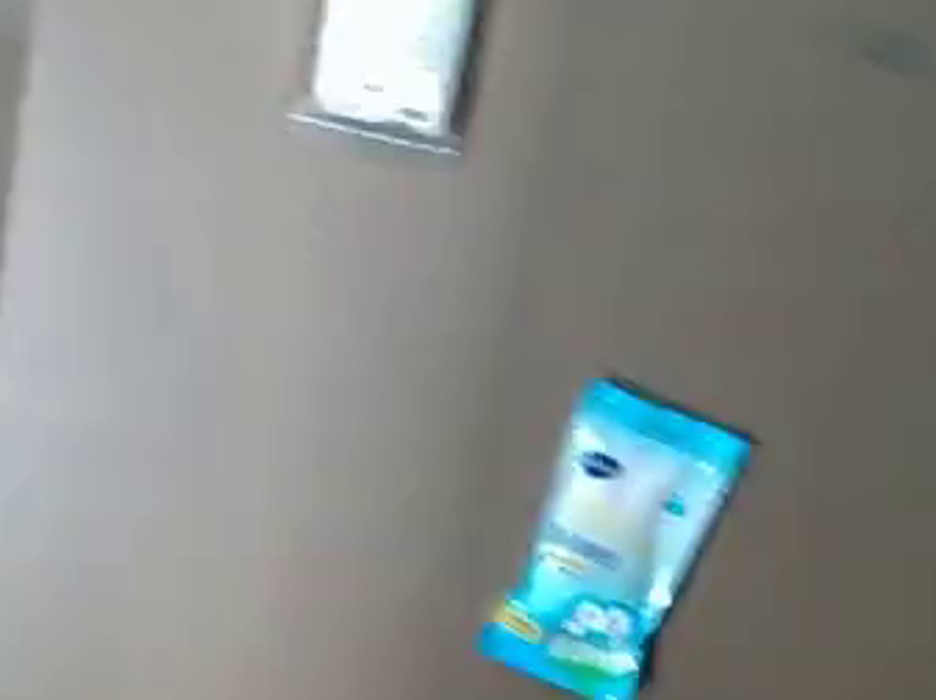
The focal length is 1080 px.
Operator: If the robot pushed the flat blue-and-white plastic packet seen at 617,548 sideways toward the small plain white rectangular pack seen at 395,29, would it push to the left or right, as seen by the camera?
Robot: left
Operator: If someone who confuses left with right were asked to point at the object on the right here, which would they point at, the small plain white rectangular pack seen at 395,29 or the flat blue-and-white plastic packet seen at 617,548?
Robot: the small plain white rectangular pack
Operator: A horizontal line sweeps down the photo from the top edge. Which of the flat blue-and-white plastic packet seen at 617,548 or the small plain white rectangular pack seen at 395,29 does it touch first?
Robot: the small plain white rectangular pack
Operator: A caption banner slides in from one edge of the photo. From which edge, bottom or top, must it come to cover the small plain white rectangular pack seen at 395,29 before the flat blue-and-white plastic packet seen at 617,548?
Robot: top
